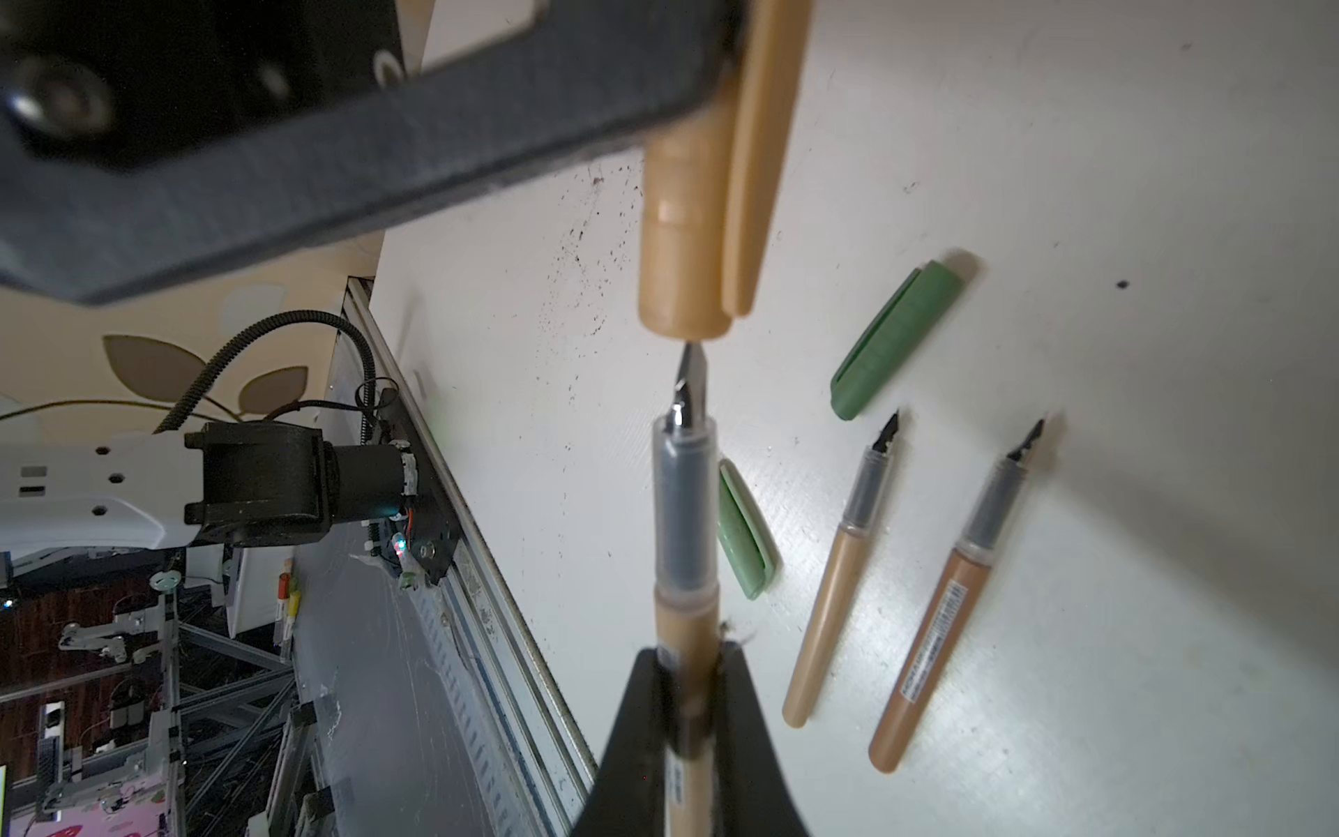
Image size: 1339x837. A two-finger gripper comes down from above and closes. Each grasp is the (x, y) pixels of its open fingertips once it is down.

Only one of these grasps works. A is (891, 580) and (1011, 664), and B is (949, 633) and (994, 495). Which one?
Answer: A

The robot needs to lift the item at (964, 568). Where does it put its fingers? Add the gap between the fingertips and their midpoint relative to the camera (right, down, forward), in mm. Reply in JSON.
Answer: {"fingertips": [[904, 571], [1011, 638]], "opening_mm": 34, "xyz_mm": [88, 61, 155]}

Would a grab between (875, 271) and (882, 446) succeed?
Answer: No

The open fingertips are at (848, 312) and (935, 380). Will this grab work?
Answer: Yes

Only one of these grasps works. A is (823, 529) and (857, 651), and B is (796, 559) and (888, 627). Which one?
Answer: B

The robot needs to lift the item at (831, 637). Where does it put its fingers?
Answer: [[804, 554], [887, 603]]

